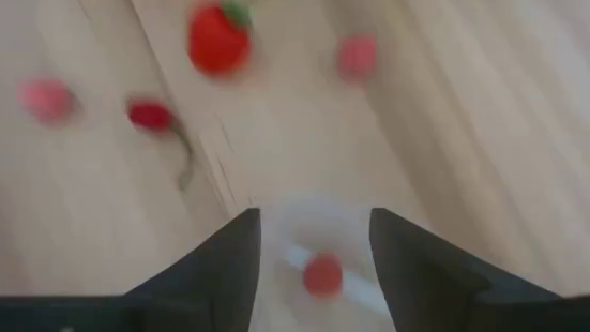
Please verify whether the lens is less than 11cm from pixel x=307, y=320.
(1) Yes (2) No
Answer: (2)
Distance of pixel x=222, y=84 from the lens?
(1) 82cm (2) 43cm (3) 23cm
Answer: (3)
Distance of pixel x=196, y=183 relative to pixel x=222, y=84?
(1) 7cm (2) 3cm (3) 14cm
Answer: (1)
